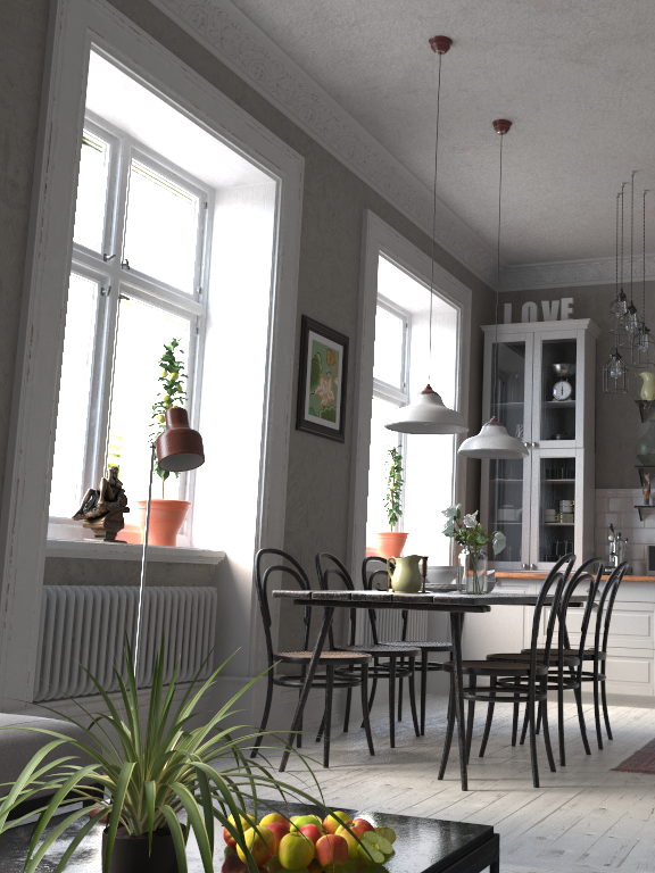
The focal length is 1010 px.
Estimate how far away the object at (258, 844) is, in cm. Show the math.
Edge pixels: (250, 827), (267, 861)
Actual span ≈ 6.5 cm
Apparent span = √((267 − 250)² + (861 − 827)²) = 38 px
Depth = focal length × actual span ÷ apparent span = 1010 × 6.5 ÷ 38 = 172.8 cm
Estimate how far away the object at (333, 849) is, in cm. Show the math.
Edge pixels: (332, 834), (332, 868)
Actual span ≈ 6.0 cm
Apparent span = 868 − 834 = 34 px
Depth = focal length × actual span ÷ apparent span = 1010 × 6.0 ÷ 34 = 178.2 cm
